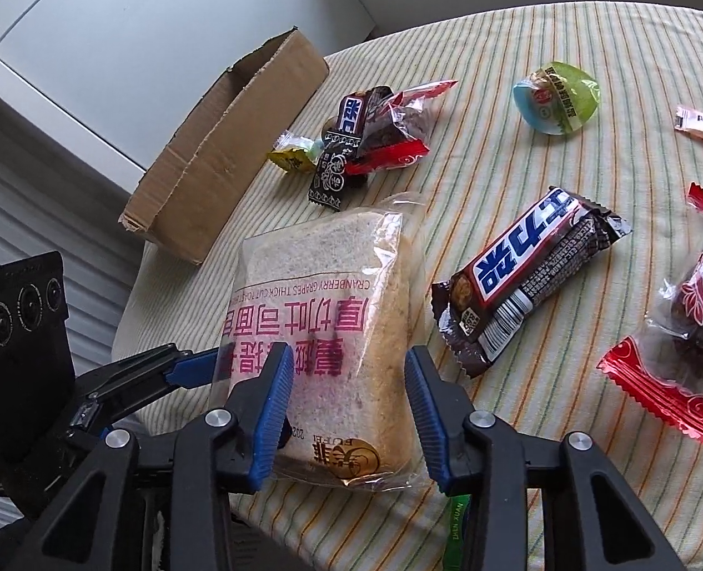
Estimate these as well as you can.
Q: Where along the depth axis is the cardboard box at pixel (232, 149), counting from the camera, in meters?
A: 0.263 meters
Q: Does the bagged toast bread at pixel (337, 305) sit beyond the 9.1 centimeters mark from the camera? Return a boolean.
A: true
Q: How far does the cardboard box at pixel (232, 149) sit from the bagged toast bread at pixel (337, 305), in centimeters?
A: 21.0 centimeters
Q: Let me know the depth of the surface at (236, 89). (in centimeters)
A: 39.2 centimeters
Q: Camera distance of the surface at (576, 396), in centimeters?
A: 9.5 centimeters
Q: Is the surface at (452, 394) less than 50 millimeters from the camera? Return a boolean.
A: false
